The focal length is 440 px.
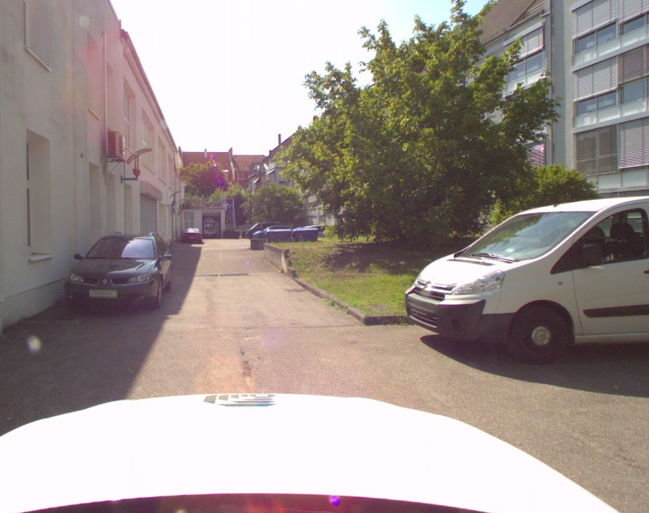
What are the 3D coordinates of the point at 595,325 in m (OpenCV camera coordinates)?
(2.94, 0.74, 5.79)

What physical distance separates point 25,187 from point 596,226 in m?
8.99

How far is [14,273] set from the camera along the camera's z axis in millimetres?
6217

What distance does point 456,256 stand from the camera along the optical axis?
22.5 feet

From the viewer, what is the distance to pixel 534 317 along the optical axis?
565 cm

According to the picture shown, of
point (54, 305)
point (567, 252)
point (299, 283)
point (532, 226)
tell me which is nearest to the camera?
point (567, 252)

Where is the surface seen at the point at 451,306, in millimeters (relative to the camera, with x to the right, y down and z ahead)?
(1388, 554, 5594)

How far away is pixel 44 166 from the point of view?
768 cm

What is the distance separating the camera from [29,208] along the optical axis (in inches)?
294

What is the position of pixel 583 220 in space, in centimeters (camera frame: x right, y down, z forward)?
(283, -43, 571)

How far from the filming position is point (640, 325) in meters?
5.95

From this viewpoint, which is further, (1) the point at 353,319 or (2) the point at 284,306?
(2) the point at 284,306

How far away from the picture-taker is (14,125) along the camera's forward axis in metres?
6.10

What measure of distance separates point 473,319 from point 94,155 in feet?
33.3

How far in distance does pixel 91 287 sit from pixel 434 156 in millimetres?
10279

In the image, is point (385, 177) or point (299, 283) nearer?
point (299, 283)

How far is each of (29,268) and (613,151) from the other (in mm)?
24900

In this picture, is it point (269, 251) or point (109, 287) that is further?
point (269, 251)

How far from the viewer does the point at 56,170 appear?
26.3 feet

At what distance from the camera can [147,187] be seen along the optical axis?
63.1 ft

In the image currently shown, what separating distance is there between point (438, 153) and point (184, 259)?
12091 mm

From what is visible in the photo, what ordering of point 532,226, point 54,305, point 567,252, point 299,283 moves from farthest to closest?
point 299,283, point 54,305, point 532,226, point 567,252

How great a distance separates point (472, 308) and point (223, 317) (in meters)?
3.90
